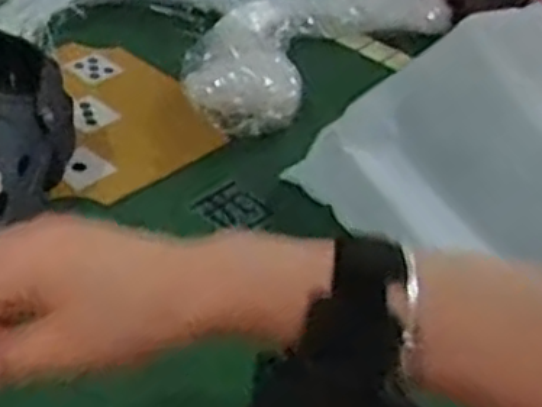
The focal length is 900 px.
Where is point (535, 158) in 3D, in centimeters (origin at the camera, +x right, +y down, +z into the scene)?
(21.8, -3.9, 77.8)

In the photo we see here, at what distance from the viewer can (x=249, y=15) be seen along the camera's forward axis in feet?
3.25

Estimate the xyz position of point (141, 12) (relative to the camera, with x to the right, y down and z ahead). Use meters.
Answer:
(-0.149, -0.221, 1.017)

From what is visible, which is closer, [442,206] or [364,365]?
[364,365]

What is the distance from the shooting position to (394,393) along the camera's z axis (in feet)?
1.27

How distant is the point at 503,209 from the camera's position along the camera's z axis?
78.2cm

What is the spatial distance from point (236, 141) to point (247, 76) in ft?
0.20

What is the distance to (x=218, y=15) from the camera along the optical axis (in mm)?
1007

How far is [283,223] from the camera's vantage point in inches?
29.97

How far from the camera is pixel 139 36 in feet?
3.37

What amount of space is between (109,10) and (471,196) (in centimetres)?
47.0

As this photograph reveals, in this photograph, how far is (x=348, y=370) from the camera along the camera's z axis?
0.39 m

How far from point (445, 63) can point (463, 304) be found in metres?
0.46

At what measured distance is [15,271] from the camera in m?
0.37

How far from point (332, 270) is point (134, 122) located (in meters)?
0.48

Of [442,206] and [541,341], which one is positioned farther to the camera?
[442,206]

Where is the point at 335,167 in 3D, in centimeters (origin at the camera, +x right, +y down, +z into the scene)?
(5.1, -3.0, 73.3)

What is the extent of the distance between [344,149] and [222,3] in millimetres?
343

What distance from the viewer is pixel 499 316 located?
0.37 metres

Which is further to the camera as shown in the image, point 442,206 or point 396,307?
point 442,206

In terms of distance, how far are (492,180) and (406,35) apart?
341mm
